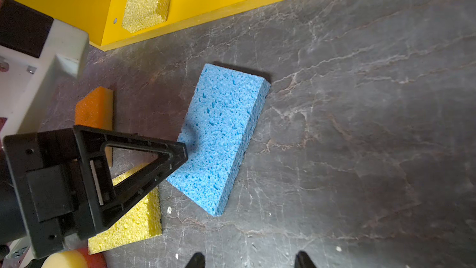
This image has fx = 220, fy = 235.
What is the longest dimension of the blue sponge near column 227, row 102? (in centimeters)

11.9

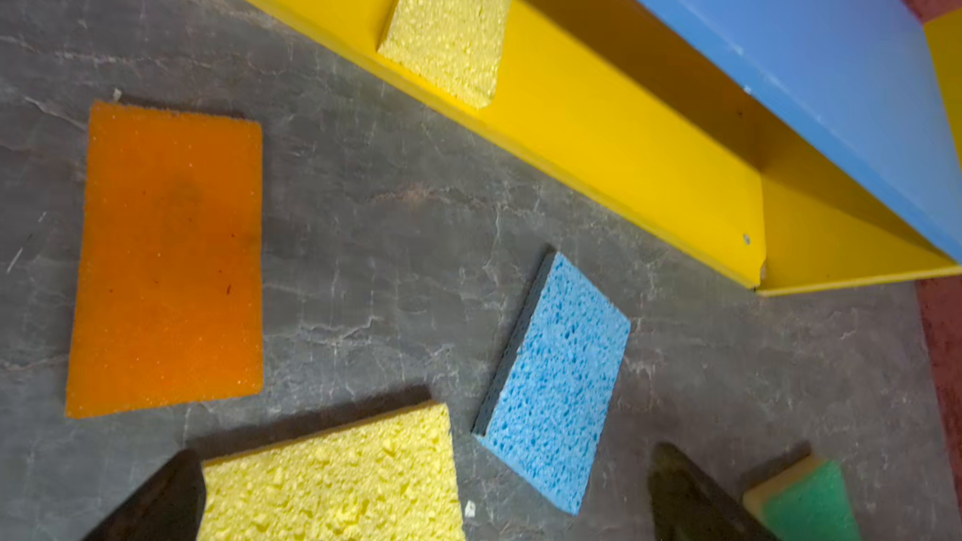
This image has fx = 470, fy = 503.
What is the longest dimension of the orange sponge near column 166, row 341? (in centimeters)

11.3

